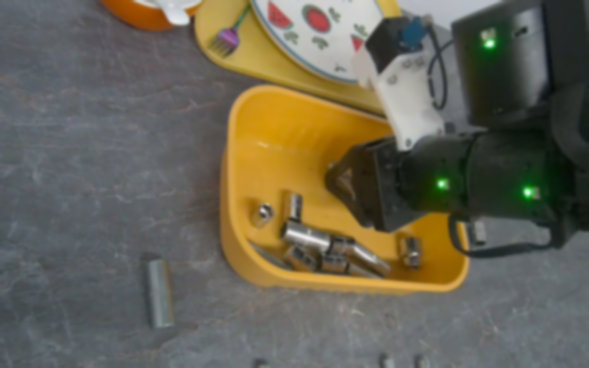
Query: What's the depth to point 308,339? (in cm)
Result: Around 32.4 centimeters
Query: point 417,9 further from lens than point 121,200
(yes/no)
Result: Yes
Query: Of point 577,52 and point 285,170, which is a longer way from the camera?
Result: Point 285,170
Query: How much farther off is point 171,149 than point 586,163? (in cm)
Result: Around 14.7 centimeters
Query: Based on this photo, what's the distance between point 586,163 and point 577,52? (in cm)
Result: Around 5.3 centimeters
